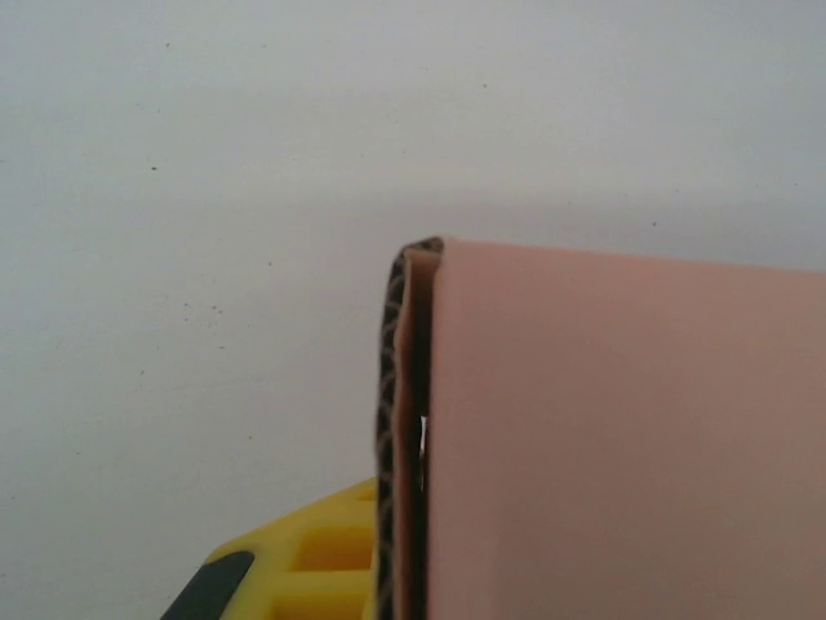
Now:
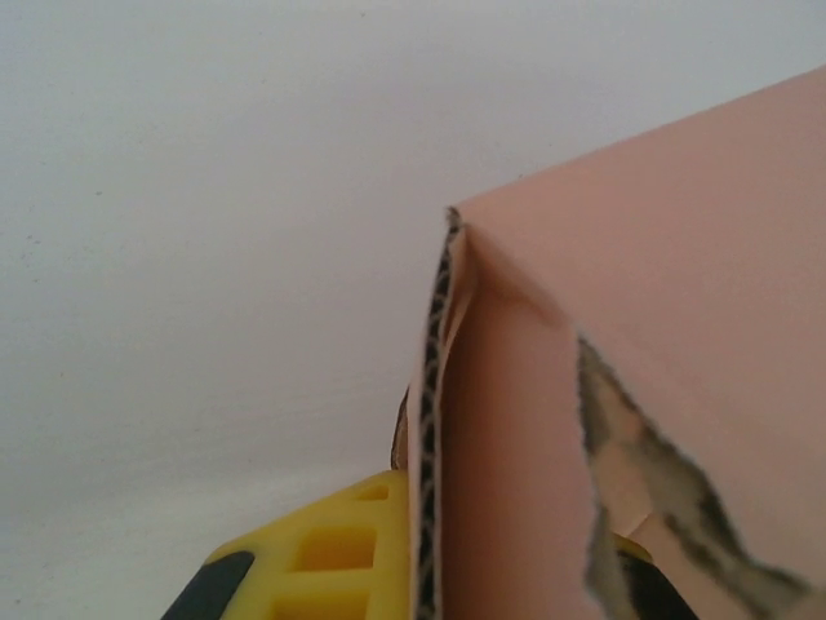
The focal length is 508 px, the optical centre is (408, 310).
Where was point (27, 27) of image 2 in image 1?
[192, 121]
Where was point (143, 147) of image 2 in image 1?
[295, 218]
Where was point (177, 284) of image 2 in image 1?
[337, 346]
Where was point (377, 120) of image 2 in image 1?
[503, 178]
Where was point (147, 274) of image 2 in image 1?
[309, 337]
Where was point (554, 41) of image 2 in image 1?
[658, 91]
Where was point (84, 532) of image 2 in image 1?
hidden
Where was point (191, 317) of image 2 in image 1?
[352, 377]
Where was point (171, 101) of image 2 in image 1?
[315, 174]
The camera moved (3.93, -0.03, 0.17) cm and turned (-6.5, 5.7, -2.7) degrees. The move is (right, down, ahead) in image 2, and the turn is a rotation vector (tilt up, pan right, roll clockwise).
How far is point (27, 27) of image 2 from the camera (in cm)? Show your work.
Same point in image 1: (192, 121)
Lens distortion: small
Without the rotation = (192, 121) rotated by (6.5, -5.7, 2.7) degrees = (127, 28)
Shift in x = 127 - 27 = 100 px
Pixels from centre = 127 - 408 = -281 px
Depth = (focal length * move right - pixels from centre * move ahead) / shift = (508 * 3.93 - (-281) * 0.17) / 100 = (1996.44 - (-47.77)) / 100 = 2044.21 / 100 = 20.4 cm
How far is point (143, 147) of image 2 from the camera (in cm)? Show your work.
Same point in image 1: (295, 218)
Lens distortion: small
Without the rotation = (295, 218) rotated by (6.5, -5.7, 2.7) degrees = (243, 147)
Shift in x = 243 - 143 = 100 px
Pixels from centre = 243 - 408 = -165 px
Depth = (focal length * move right - pixels from centre * move ahead) / shift = (508 * 3.93 - (-165) * 0.17) / 100 = (1996.44 - (-28.05)) / 100 = 2024.49 / 100 = 20.2 cm
